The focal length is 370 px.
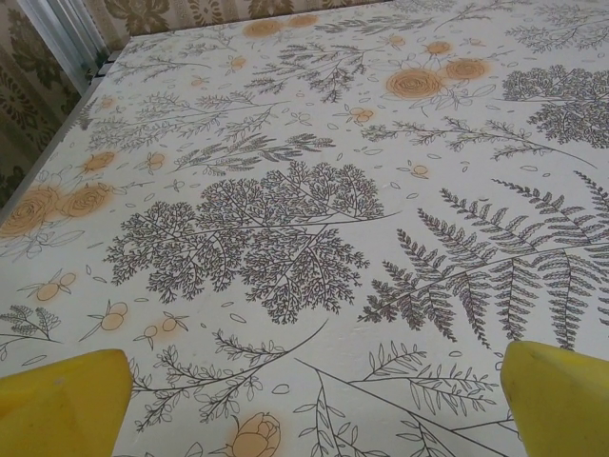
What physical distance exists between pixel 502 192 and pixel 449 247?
0.048m

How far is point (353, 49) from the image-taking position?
0.319m

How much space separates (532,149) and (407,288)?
0.121m

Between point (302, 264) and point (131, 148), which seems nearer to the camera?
point (302, 264)

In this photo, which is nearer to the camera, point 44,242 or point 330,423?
point 330,423

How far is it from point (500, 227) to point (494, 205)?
0.048ft

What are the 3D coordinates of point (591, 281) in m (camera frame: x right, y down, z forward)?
(0.124, 0.023, 0.161)

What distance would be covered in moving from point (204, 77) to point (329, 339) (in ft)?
0.865

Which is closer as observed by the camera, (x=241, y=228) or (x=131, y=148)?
(x=241, y=228)

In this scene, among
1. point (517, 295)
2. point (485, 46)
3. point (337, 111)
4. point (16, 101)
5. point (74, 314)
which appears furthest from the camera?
point (16, 101)

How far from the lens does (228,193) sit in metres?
0.226

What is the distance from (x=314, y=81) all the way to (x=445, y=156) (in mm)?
130

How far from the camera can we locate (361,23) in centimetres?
34.9

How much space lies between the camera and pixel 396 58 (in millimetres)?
300

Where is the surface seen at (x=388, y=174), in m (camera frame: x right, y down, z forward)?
(0.048, -0.032, 0.218)

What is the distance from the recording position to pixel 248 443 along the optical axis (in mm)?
139

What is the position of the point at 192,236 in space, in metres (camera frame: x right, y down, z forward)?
(-0.065, 0.004, 0.209)

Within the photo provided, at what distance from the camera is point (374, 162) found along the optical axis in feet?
0.744

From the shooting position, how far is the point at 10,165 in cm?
33.5

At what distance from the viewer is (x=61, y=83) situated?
403mm

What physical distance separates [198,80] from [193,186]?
136 mm

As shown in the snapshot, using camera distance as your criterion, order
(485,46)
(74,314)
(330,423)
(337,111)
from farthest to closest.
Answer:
(485,46) > (337,111) > (74,314) > (330,423)

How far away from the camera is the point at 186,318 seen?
17.7cm
